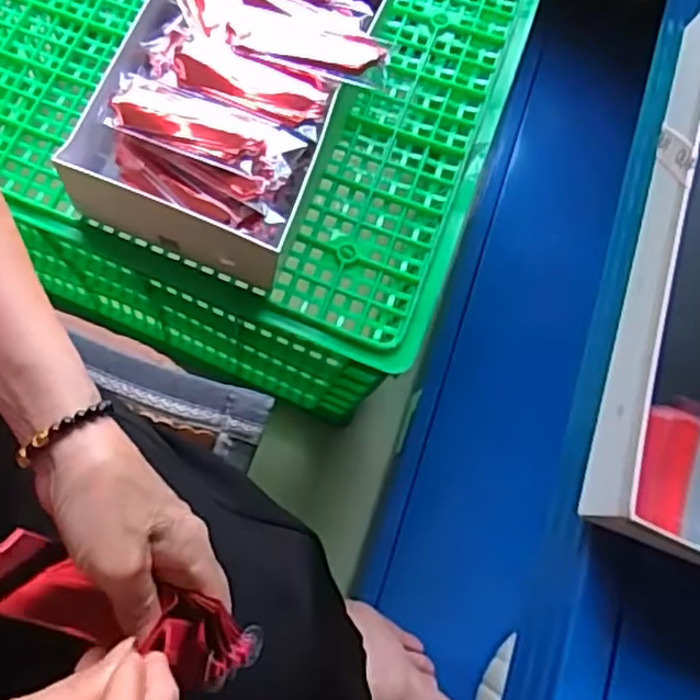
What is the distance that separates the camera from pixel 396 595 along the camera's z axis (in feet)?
2.952

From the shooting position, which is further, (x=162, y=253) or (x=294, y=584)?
(x=162, y=253)

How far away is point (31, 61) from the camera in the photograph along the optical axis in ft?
2.134

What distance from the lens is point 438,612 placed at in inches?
34.48

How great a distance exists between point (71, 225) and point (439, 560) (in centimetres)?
58.1

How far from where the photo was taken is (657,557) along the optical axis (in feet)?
1.278

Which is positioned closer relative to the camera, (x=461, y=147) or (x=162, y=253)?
(x=162, y=253)

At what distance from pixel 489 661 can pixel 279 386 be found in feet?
1.236

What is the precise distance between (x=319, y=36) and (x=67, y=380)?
0.396 metres

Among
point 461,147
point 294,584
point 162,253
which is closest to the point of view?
point 294,584

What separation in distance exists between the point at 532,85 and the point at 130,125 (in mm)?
749

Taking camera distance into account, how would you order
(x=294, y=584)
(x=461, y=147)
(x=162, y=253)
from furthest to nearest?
(x=461, y=147)
(x=162, y=253)
(x=294, y=584)

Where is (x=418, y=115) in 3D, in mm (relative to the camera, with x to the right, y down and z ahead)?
(65, -237, 697)

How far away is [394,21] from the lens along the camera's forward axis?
719 millimetres

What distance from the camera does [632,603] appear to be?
38.9 centimetres

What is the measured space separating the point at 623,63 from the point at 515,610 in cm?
70.9

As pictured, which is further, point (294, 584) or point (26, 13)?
point (26, 13)

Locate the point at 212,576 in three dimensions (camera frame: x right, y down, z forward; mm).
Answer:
(-68, 104, 347)

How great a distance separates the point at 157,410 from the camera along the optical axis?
0.512 metres

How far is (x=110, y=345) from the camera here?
51.6 centimetres

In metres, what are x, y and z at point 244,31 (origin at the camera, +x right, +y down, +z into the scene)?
(-0.091, -0.278, 0.569)

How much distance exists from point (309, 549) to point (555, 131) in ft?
2.559

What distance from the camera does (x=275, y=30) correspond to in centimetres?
56.8
